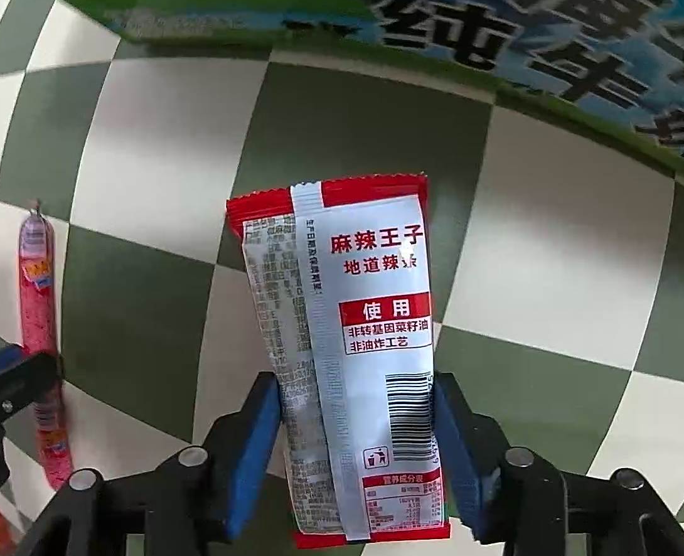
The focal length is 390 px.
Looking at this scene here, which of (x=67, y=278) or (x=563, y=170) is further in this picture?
(x=67, y=278)

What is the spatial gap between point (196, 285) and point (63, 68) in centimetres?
14.3

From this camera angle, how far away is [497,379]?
13.1 centimetres

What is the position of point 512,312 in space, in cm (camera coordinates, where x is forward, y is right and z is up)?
(12.7, 6.0, -1.2)

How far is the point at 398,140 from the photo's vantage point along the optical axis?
4.99 inches

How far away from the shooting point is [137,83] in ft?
0.441

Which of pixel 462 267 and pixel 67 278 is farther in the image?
pixel 67 278

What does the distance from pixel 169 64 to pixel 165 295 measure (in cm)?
9.7

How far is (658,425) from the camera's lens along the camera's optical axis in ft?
0.402

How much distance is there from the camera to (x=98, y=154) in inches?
5.48

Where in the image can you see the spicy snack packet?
(358,359)

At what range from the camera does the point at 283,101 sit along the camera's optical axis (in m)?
0.129

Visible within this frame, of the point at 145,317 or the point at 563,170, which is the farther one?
the point at 145,317

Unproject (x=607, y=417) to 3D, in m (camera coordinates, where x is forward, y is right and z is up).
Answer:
(0.127, 0.112, -0.059)

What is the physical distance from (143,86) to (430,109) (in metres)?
0.118

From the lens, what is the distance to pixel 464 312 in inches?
5.11

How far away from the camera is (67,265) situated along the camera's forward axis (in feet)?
0.487
